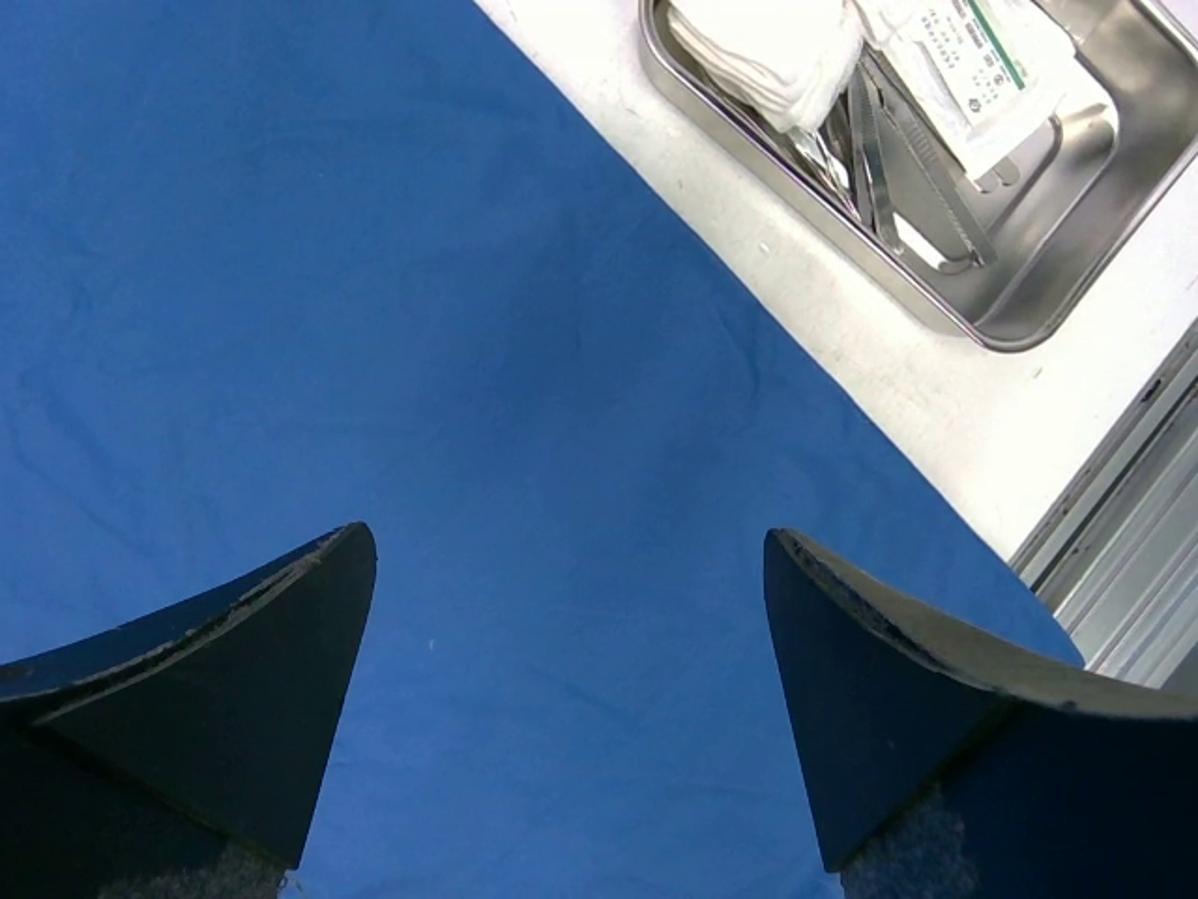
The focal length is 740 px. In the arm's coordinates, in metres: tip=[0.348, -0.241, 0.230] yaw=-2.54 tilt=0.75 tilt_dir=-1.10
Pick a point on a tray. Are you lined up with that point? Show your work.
Tray: at (1095, 235)
Spot straight below the gripper: (540, 430)
Gap right in the image ~ 0.263 m
Gap up in the image ~ 0.094 m
Image right, in the arm's axes = (cos(yaw), sin(yaw)) = (cos(-2.54), sin(-2.54)) = (-0.824, -0.566)
Image up, in the arm's axes = (-sin(yaw), cos(yaw)) = (0.566, -0.824)
Move = gap right * image right + gap up * image up = 0.263 * (-0.824, -0.566) + 0.094 * (0.566, -0.824) = (-0.164, -0.226) m
New position = tip + move = (0.348, -0.241) + (-0.164, -0.226) = (0.184, -0.467) m
Length of the move = sqrt((-0.164)**2 + (-0.226)**2) = 0.279 m
Lined up (within 0.02 m)? 0.279 >= 0.02, so no
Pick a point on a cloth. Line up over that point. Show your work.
Cloth: at (468, 375)
Spot straight below the gripper: (540, 430)
Gap right in the image ~ -0.034 m
Gap up in the image ~ 0.026 m
Image right, in the arm's axes = (cos(yaw), sin(yaw)) = (cos(-2.54), sin(-2.54)) = (-0.824, -0.566)
Image up, in the arm's axes = (-sin(yaw), cos(yaw)) = (0.566, -0.824)
Move = gap right * image right + gap up * image up = -0.034 * (-0.824, -0.566) + 0.026 * (0.566, -0.824) = (0.043, -0.002) m
New position = tip + move = (0.348, -0.241) + (0.043, -0.002) = (0.391, -0.243) m
Length of the move = sqrt(0.043**2 + (-0.002)**2) = 0.043 m
Already lined up (within 0.02 m)? 0.043 >= 0.02, so no
